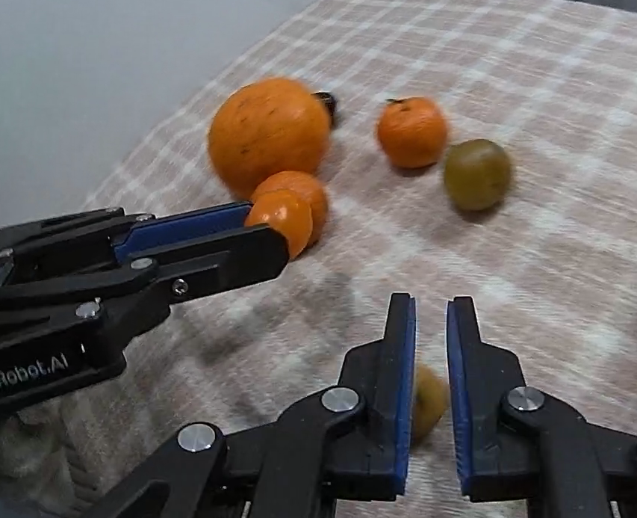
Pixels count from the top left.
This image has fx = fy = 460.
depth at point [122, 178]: 38.0 cm.
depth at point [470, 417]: 7.8 cm.
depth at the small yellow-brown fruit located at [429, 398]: 14.7 cm.
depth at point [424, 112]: 21.4 cm.
